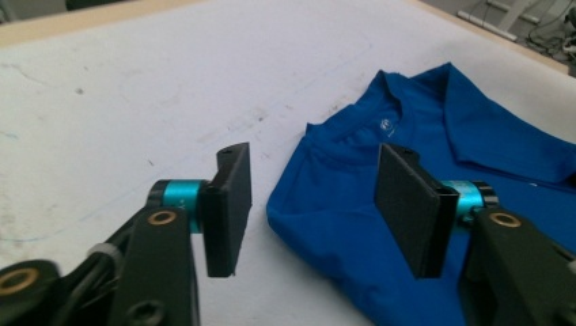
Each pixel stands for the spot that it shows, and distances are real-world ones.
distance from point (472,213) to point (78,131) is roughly 248 mm
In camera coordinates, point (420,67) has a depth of 370 mm.
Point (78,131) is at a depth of 215 mm.
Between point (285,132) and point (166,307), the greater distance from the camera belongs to point (285,132).
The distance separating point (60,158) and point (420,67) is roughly 382 mm.
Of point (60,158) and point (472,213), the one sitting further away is point (60,158).
